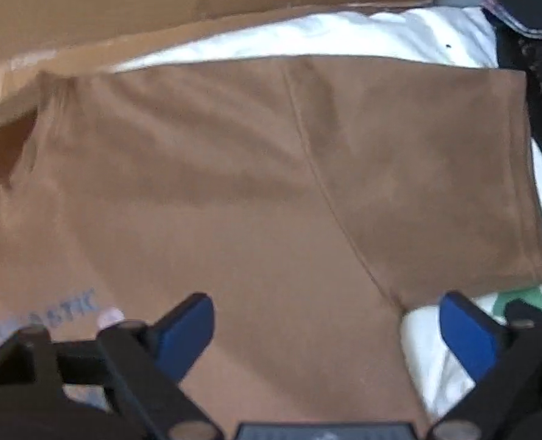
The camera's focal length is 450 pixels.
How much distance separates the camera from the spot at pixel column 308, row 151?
Somewhere near 0.333 meters.

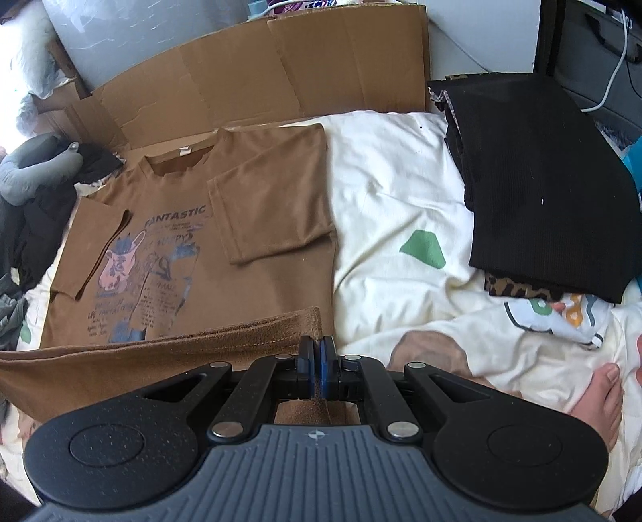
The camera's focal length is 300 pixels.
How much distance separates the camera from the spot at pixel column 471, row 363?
Somewhere near 0.242 meters.

